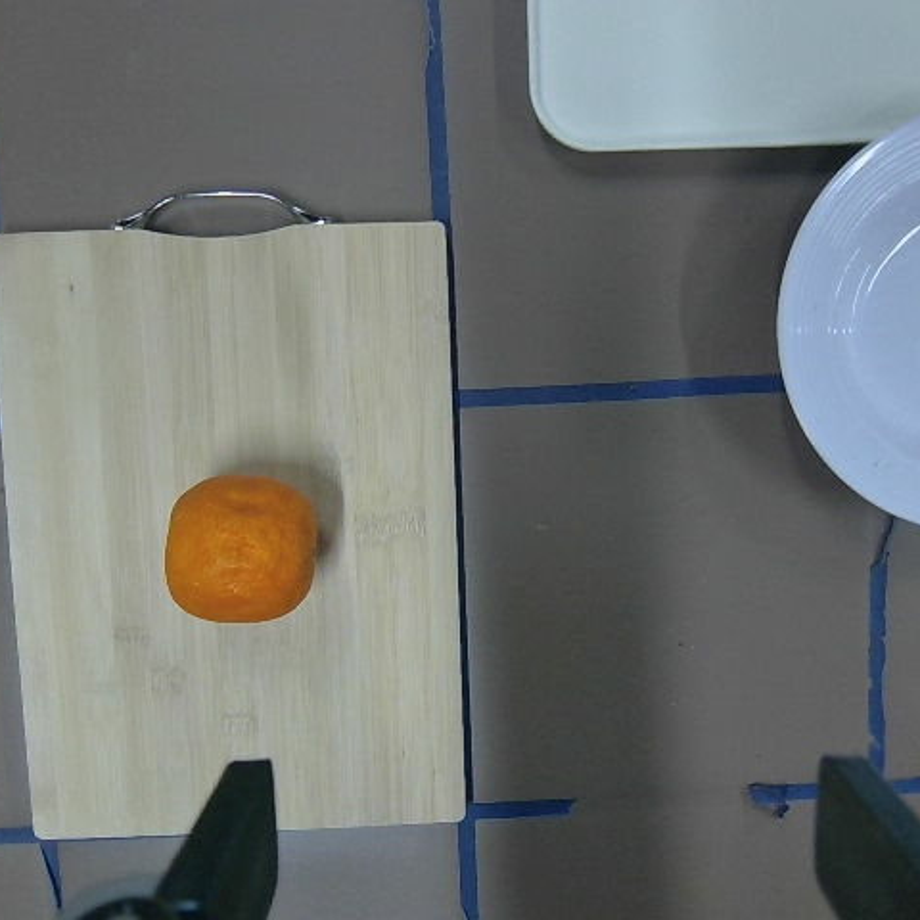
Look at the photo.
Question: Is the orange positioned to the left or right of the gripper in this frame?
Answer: Left.

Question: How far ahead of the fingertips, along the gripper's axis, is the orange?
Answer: 0.267 meters.

